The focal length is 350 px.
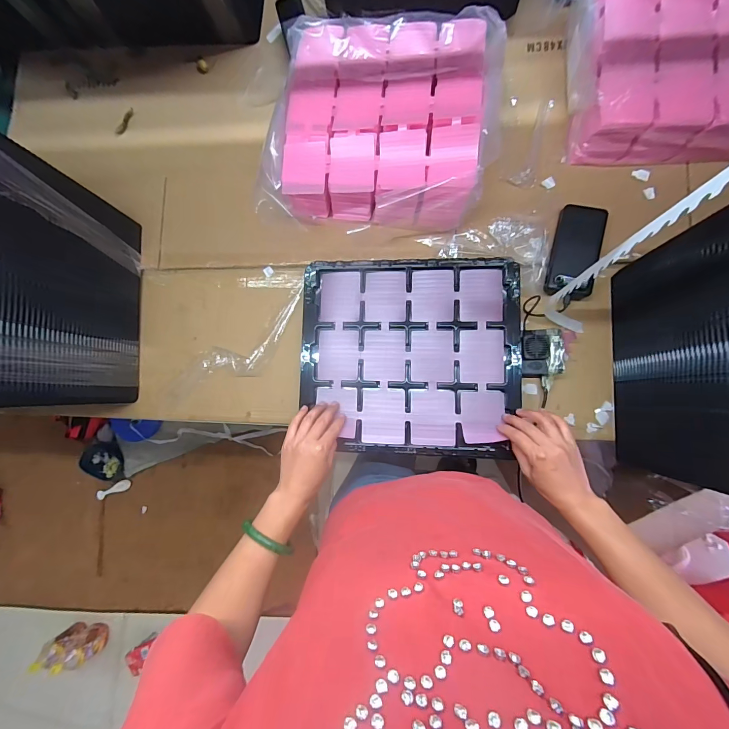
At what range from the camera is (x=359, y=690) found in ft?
0.626

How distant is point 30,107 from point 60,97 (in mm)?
63

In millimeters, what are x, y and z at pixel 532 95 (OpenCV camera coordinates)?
(313, -503, 674)

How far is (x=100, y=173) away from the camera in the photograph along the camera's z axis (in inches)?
27.69

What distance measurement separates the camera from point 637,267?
0.577m

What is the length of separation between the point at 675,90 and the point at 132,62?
1006 mm

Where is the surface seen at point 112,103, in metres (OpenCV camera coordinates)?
(-0.536, -0.554, 0.736)

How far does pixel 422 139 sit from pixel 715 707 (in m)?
0.657

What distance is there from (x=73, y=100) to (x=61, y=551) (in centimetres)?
156.9

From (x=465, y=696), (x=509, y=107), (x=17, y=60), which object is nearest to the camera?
(x=465, y=696)

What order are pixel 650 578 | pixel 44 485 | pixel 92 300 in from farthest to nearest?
1. pixel 44 485
2. pixel 92 300
3. pixel 650 578

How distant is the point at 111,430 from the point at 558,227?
1.598 meters

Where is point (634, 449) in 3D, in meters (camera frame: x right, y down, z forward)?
(0.427, 0.134, 0.568)

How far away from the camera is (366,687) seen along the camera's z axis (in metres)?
0.192

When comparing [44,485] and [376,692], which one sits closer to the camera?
[376,692]

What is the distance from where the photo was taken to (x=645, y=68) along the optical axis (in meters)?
0.558

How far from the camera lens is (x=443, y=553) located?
0.915ft

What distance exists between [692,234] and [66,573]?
2.112 metres

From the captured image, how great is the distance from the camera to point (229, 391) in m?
0.676

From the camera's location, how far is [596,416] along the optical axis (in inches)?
24.48

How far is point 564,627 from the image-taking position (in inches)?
8.44

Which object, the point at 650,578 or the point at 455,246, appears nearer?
the point at 650,578
